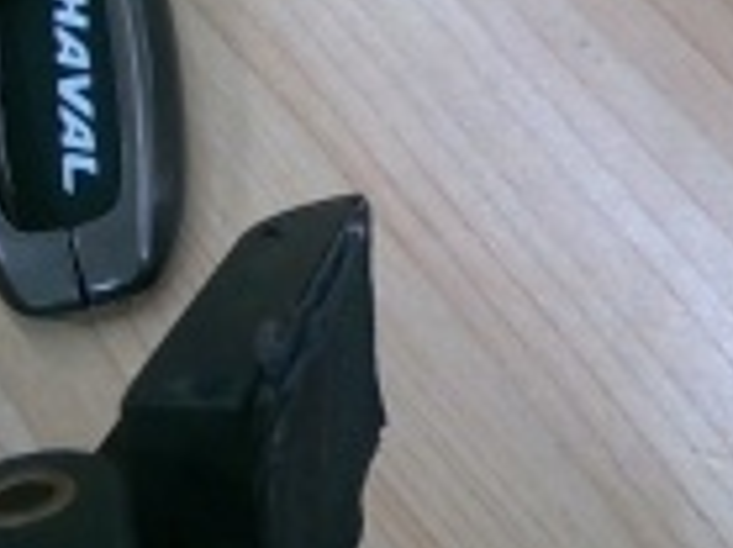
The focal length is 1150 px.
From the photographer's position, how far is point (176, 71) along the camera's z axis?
0.20 meters

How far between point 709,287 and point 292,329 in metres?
0.12

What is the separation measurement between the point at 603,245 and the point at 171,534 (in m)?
0.13

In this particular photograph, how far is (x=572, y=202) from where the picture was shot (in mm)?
196

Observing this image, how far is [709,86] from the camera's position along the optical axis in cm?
19.7

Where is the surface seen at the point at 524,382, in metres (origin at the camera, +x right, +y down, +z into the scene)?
(0.027, 0.018, 0.190)

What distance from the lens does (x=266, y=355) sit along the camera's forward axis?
0.249ft

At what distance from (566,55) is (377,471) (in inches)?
3.15

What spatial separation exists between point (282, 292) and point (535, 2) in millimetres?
137

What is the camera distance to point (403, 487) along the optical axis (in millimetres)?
189

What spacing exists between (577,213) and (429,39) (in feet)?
0.14

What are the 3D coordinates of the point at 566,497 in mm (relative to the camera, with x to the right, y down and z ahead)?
(33, 36, 184)

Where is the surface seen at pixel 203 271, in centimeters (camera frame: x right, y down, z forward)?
(-2.7, -0.1, 20.3)

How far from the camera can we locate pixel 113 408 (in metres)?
0.20

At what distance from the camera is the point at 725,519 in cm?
17.9

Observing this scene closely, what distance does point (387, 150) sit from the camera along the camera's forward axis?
20.4 centimetres

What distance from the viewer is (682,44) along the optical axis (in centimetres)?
20.0

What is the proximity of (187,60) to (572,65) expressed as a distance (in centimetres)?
6.9
